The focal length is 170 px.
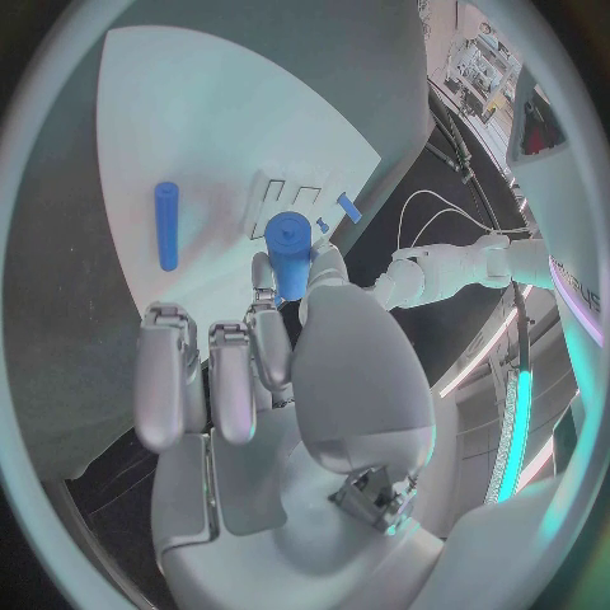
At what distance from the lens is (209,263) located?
152 millimetres

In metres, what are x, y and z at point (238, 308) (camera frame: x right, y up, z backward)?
(-0.101, -0.005, -0.273)

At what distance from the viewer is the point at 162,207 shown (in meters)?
0.07

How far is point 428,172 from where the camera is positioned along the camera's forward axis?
50.0cm

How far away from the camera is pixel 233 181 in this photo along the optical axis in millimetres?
109

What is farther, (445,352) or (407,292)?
(445,352)

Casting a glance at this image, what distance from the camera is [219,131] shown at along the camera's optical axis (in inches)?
2.95

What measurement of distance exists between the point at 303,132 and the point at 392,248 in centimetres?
73.7

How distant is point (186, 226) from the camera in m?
0.10

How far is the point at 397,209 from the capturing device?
2.088 feet

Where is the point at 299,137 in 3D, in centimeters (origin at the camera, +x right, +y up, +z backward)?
(0.0, 11.3, -12.0)

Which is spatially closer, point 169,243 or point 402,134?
point 169,243

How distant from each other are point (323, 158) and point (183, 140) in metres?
0.14

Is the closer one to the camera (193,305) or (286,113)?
(286,113)

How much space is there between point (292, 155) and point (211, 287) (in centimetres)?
14.0

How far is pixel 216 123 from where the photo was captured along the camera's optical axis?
7.0cm

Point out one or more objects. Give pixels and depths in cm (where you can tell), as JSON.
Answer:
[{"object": "blue pin", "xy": [168, 225], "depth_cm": 7.9}, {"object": "short blue cylinder", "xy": [291, 252]}]
